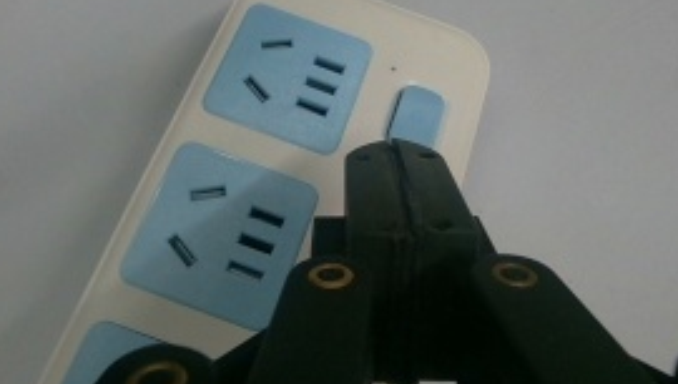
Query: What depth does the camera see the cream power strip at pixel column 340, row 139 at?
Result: Approx. 132 mm.
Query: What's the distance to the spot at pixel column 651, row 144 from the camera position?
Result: Approx. 176 mm.
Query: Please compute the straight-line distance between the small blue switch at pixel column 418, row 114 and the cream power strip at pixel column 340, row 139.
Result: Approx. 21 mm.
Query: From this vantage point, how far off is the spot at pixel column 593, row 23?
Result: Approx. 186 mm.
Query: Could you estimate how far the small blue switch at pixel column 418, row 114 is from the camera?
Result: Approx. 137 mm.
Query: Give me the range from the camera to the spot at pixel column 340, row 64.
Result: Approx. 137 mm.
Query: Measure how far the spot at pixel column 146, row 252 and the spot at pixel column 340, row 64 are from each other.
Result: Approx. 65 mm.
